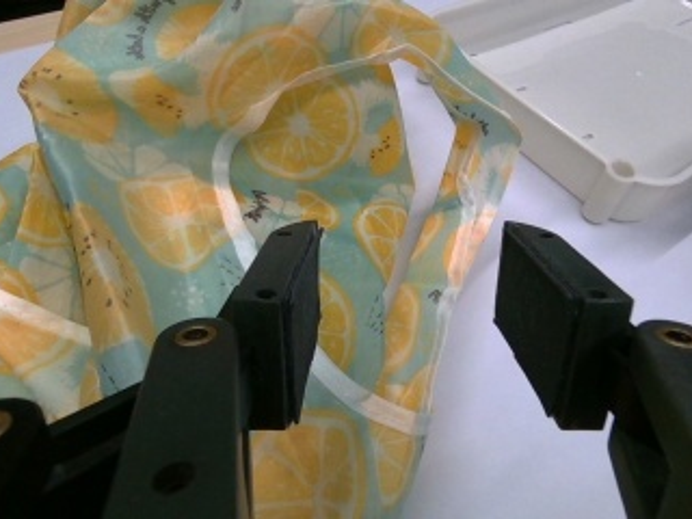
Input: How far does the camera sit from the surface at [357, 286]? [mm]
Output: Looks like 195 mm.
Input: Is the surface at [615, 65] nearer the camera than the surface at [641, 223] is? Reply YES or NO.
Output: NO
Input: Guess how far the surface at [91, 295] is from the lens. [mm]
Output: It's 170 mm away.
